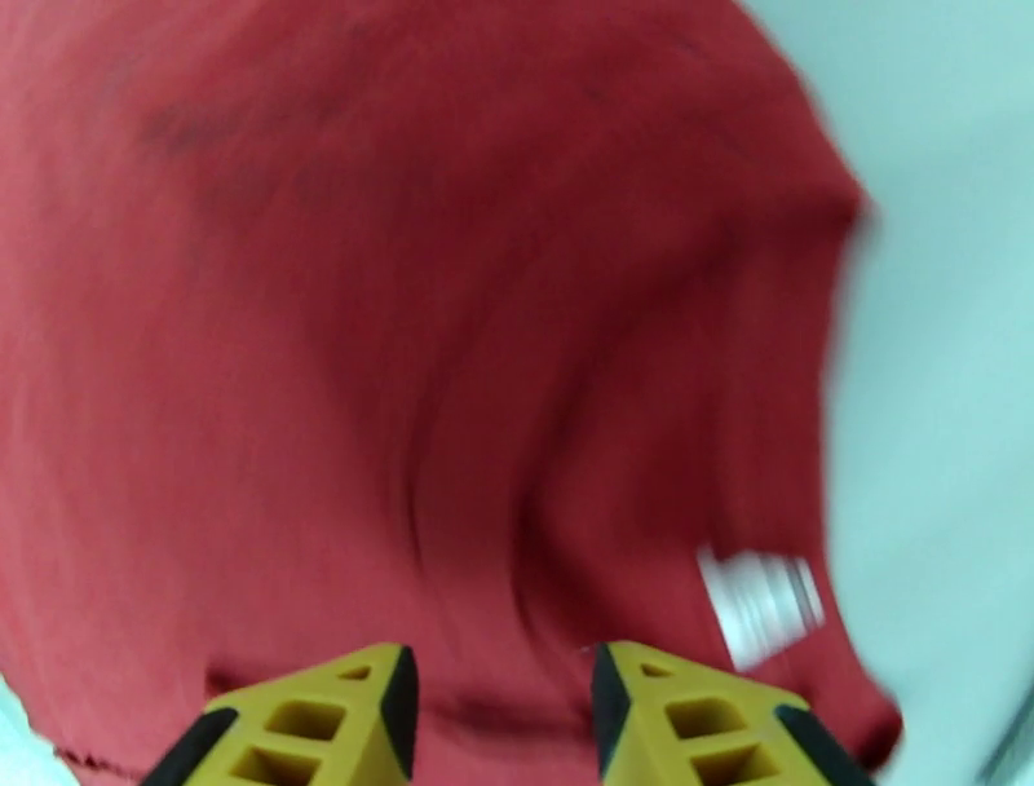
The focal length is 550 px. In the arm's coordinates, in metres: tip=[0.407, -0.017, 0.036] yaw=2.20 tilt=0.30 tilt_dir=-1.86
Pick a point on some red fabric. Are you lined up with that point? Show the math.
Red fabric: at (414, 314)
Going straight down, the gripper lands at: (546, 602)
Error right in the image: about -0.025 m
Error up in the image: about 0.060 m
Image right, in the arm's axes = (cos(yaw), sin(yaw)) = (cos(2.20), sin(2.20)) = (-0.589, 0.808)
Image up, in the arm's axes = (-sin(yaw), cos(yaw)) = (-0.808, -0.589)
Move = error right * image right + error up * image up = -0.025 * (-0.589, 0.808) + 0.060 * (-0.808, -0.589) = (-0.034, -0.056) m
New position = tip + move = (0.407, -0.017) + (-0.034, -0.056) = (0.373, -0.073) m
Length of the move = sqrt((-0.034)^2 + (-0.056)^2) = 0.066 m
Lined up (within 0.02 m)? 0.066 >= 0.02, so no
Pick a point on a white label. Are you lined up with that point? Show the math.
White label: at (767, 601)
Going straight down, the gripper lands at: (546, 602)
Error right in the image: about 0.050 m
Error up in the image: about -0.001 m
Image right, in the arm's axes = (cos(yaw), sin(yaw)) = (cos(2.20), sin(2.20)) = (-0.589, 0.808)
Image up, in the arm's axes = (-sin(yaw), cos(yaw)) = (-0.808, -0.589)
Move = error right * image right + error up * image up = 0.050 * (-0.589, 0.808) + (-0.001) * (-0.808, -0.589) = (-0.029, 0.041) m
New position = tip + move = (0.407, -0.017) + (-0.029, 0.041) = (0.378, 0.024) m
Length of the move = sqrt((-0.029)^2 + 0.041^2) = 0.050 m
Lined up (within 0.02 m)? 0.050 >= 0.02, so no
